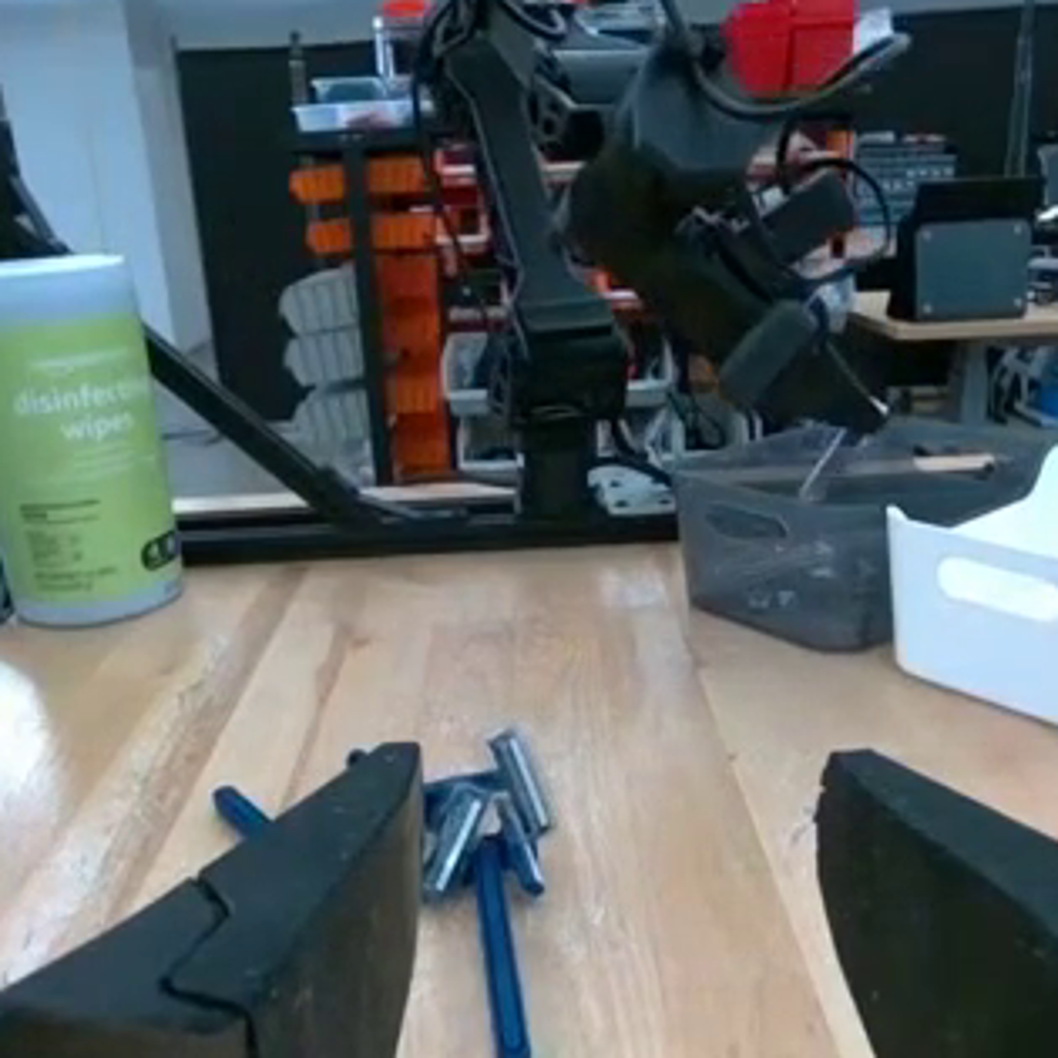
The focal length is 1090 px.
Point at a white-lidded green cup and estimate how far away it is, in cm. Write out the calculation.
Location: (38, 310)
Endpoints: (29, 259), (109, 620)
Span in pixels = sqrt((109 - 29)^2 + (620 - 259)^2) = 370 px
Actual span: about 20.9 cm
Depth = focal length * actual span / span in pixels = 1090 * 20.9 / 370 = 61.6 cm
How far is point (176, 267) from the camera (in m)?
4.38
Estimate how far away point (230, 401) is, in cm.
74.8
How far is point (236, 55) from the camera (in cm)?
392.1
